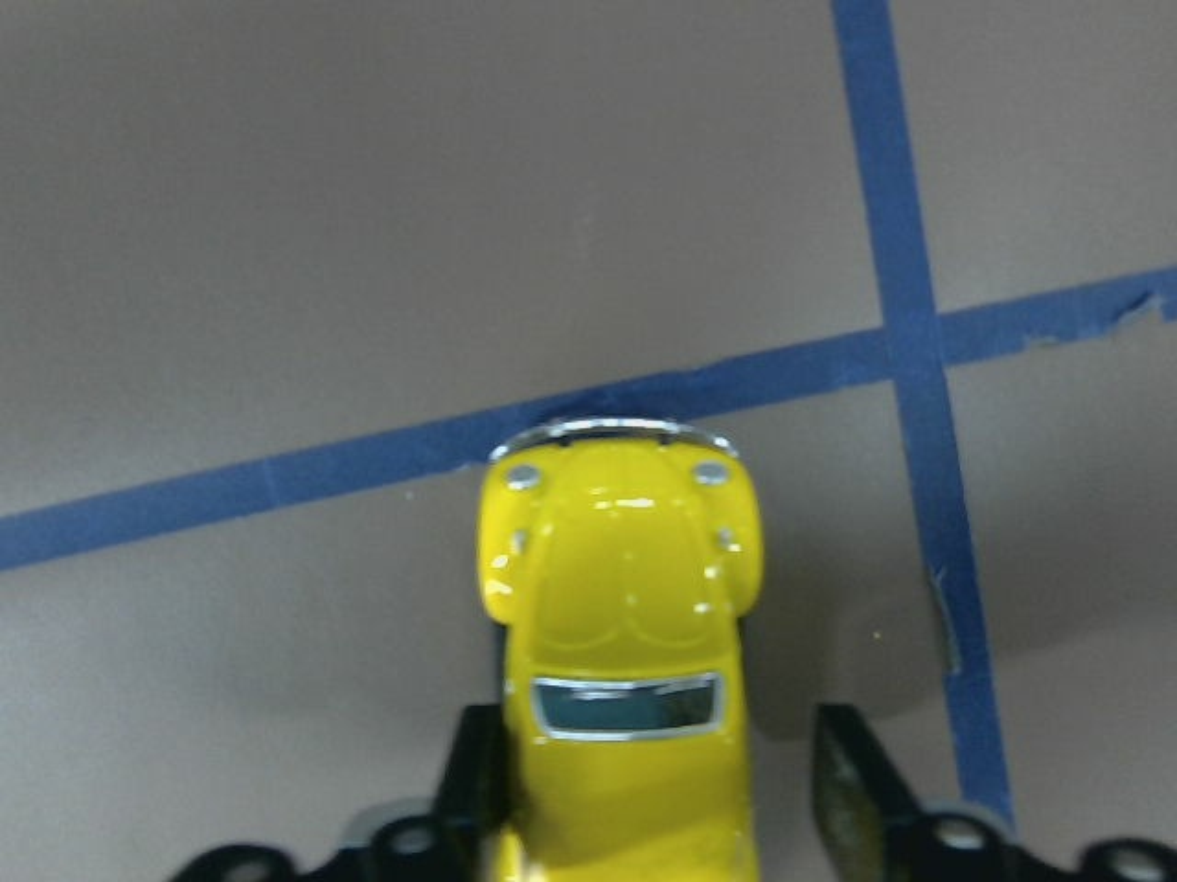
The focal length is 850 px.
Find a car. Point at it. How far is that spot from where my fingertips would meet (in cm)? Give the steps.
Where the fingertips would meet: pixel (659, 749), depth ~ 16.0 cm
Car: pixel (618, 522), depth ~ 13.6 cm
Forward = object depth - fingertip depth = 13.6 - 16.0 = -2.4 cm
Right of the fingertips ~ -0.8 cm
Down from the fingertips ~ -4.5 cm
Straight-line distance = sqrt(forward**2 + right**2 + down**2) = sqrt((-2.4)**2 + (-0.8)**2 + (-4.5)**2) = 5.2 cm
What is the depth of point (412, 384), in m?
0.164
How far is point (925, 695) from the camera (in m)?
0.176
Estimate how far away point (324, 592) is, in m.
0.169
